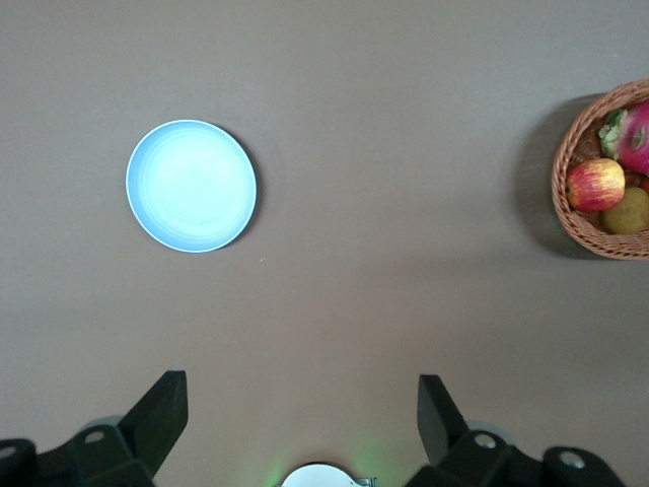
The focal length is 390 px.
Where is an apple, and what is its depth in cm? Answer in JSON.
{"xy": [594, 185], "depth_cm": 51.7}
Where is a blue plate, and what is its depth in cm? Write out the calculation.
Position in the image: (190, 187)
Opposite edges: (191, 120), (191, 252)
Size in the image = 252 - 120 = 132 px
Real size ~ 19.9 cm
Distance = focal length * real size / size in the image = 390 * 19.9 / 132 = 58.8 cm
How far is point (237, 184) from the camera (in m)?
0.604
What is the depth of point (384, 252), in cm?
62.8
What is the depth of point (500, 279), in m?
0.632
